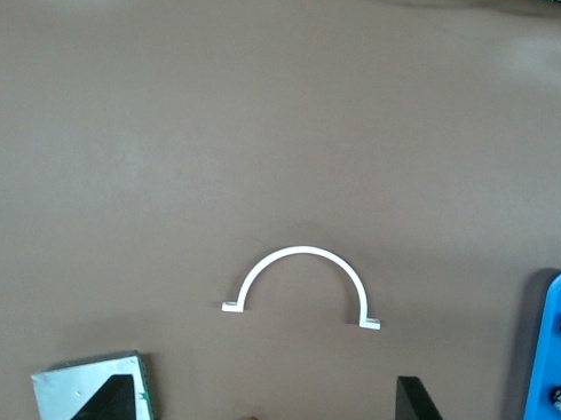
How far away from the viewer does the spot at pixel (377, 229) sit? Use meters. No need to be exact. 0.57 meters
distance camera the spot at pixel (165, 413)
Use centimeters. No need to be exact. 57 centimeters
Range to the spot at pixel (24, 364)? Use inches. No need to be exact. 22 inches
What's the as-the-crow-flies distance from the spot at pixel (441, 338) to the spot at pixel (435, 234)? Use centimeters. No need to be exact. 14 centimeters
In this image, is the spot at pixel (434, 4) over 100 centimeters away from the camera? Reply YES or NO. NO
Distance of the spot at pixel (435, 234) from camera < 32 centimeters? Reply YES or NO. NO
